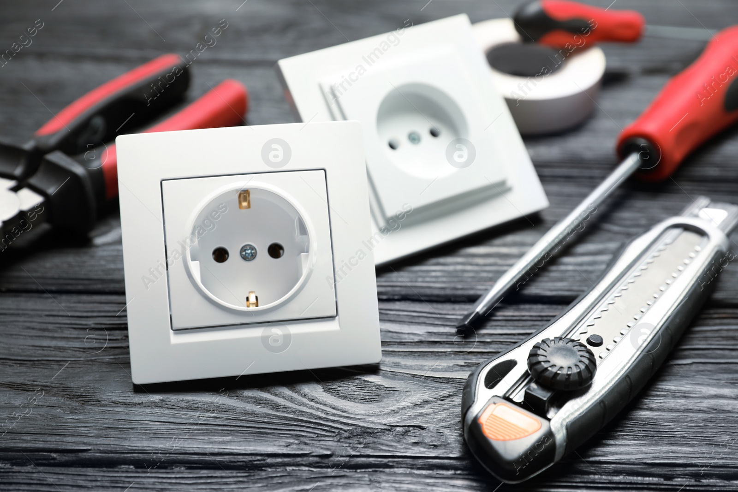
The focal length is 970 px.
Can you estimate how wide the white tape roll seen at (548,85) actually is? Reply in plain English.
Looks like 0.061 metres.

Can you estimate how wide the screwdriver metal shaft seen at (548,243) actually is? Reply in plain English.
Looks like 0.006 metres.

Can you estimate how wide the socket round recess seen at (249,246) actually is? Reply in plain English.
Looks like 0.045 metres.

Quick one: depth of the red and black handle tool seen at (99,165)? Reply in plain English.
Close to 0.366 metres.

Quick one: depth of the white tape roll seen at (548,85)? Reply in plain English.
Close to 0.419 metres.

